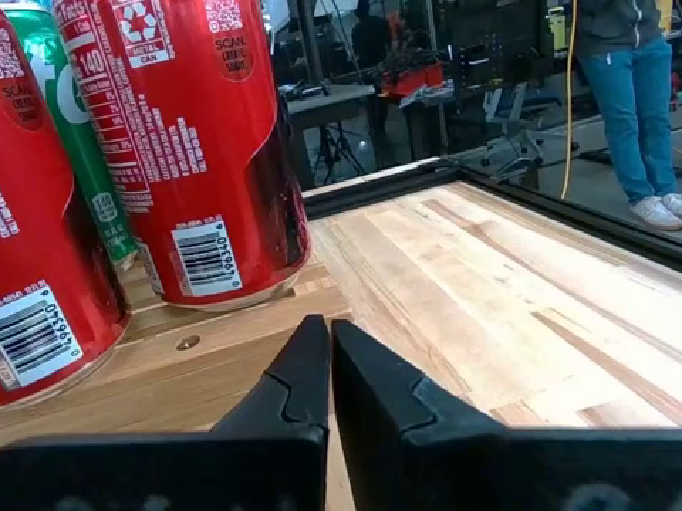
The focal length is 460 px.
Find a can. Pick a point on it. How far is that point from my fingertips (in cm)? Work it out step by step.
Where the fingertips would meet: pixel (338, 333), depth: about 10.9 cm
Can: pixel (169, 61), depth: about 13.5 cm
Ahead = object depth - fingertip depth = 13.5 - 10.9 = 2.6 cm
Right of the fingertips: about -4.7 cm
Down from the fingertips: about -7.6 cm
Distance = sqrt(ahead^2 + right^2 + down^2) = sqrt(2.6^2 + (-4.7)^2 + (-7.6)^2) = 9.3 cm
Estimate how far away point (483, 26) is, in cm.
214.6
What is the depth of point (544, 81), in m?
2.356
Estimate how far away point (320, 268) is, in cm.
18.0
